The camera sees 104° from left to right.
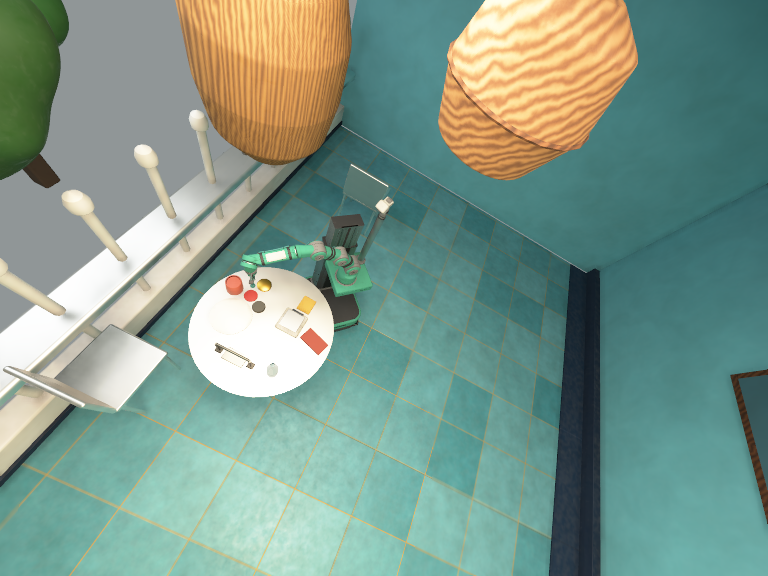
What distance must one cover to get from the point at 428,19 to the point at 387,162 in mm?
1615

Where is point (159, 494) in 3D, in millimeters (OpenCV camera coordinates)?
(-1550, 1426, 2087)

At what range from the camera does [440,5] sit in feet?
9.670

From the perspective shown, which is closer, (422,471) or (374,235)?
(374,235)

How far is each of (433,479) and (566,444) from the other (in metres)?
1.632

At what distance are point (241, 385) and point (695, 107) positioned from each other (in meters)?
4.524

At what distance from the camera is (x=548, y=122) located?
0.691 metres

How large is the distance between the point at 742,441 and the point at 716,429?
0.557 ft

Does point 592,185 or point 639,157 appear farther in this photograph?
point 592,185

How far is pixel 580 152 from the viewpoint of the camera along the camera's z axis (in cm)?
346.8

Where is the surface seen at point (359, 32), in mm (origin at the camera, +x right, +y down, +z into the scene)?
(-274, -2860, 3383)

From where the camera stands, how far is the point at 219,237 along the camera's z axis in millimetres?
2817

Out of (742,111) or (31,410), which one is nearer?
(31,410)

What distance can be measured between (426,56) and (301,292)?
2988 millimetres

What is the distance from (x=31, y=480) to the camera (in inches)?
75.78

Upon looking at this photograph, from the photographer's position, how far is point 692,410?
2655mm

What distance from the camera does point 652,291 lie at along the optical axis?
360.0 centimetres

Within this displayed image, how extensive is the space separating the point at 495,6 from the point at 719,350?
11.893 feet

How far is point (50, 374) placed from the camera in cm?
196.1

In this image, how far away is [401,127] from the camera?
404.7cm

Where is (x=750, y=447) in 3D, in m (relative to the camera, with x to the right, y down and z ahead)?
(2.668, 1.161, 2.200)

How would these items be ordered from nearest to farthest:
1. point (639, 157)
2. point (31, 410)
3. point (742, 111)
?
point (31, 410), point (742, 111), point (639, 157)

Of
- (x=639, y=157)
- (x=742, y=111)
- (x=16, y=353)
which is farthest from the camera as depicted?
(x=639, y=157)
